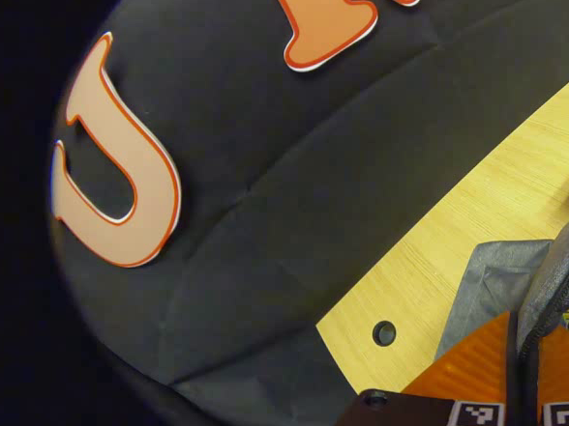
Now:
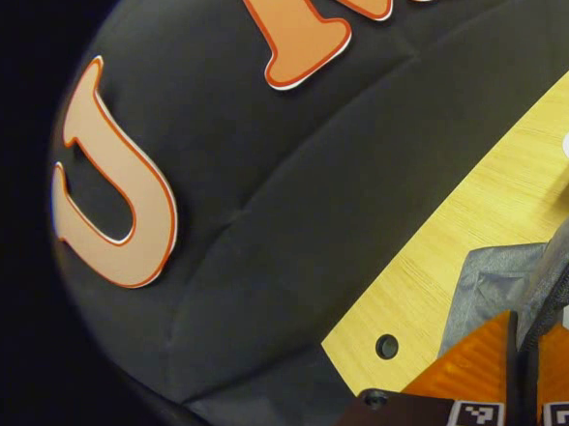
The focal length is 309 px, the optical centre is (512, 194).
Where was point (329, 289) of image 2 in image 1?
[330, 272]
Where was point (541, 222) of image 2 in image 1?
[549, 220]
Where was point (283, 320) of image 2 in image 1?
[281, 302]
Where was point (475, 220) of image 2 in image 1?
[483, 212]
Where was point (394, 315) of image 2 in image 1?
[393, 301]
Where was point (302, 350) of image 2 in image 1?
[296, 332]
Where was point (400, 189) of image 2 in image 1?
[410, 177]
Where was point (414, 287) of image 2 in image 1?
[415, 275]
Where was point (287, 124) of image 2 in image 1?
[302, 106]
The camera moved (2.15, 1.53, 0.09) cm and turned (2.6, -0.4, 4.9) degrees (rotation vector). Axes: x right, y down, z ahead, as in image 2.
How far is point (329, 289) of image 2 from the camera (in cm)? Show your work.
Same point in image 1: (330, 272)
Lens distortion: too large to triangulate
Depth by eye ≈ 47.8 cm
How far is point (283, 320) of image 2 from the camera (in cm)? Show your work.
Same point in image 1: (281, 302)
Lens distortion: too large to triangulate
Depth by eye ≈ 40.1 cm
